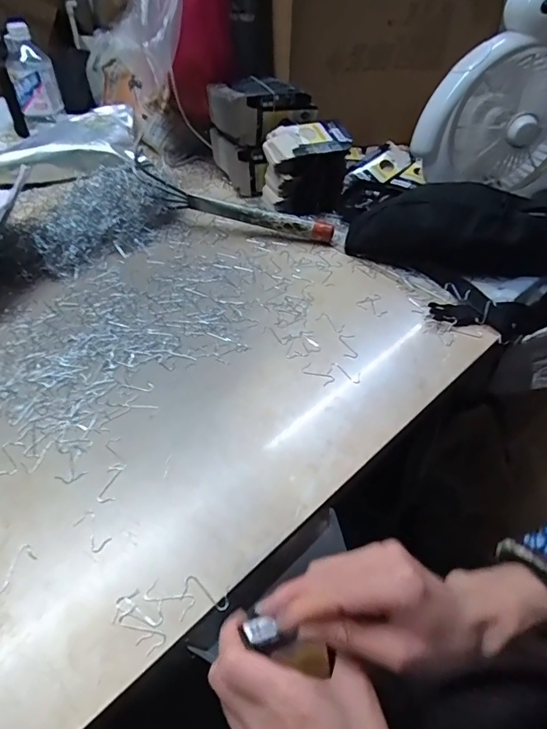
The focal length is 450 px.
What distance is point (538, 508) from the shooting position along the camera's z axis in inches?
30.39

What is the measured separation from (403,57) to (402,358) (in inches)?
21.59

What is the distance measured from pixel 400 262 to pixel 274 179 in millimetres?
232

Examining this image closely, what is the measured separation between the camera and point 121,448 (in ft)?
1.339

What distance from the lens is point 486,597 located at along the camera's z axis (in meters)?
0.305

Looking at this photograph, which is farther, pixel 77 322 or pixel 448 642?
pixel 77 322

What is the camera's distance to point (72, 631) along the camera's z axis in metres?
0.307

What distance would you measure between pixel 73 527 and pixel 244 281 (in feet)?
1.136

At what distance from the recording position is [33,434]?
1.362ft

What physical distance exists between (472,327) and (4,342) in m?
0.532

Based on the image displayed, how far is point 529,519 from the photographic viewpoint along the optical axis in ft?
2.583

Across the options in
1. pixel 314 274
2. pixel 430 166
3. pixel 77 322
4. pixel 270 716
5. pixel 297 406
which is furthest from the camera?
pixel 430 166

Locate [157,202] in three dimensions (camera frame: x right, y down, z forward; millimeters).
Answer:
(-170, -237, 643)

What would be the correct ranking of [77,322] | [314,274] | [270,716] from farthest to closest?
[314,274] > [77,322] > [270,716]

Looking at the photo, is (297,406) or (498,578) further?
(297,406)

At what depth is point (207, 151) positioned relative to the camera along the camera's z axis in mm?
788

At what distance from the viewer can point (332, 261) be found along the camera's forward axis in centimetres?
61.2

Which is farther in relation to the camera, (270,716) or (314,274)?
(314,274)

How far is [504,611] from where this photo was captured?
0.973 ft

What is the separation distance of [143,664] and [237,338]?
310mm

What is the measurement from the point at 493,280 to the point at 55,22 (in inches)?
103.14

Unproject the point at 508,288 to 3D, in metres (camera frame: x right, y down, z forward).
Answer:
(0.287, -0.094, 0.551)

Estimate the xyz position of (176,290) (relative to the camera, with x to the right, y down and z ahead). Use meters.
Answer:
(-0.123, -0.094, 0.561)
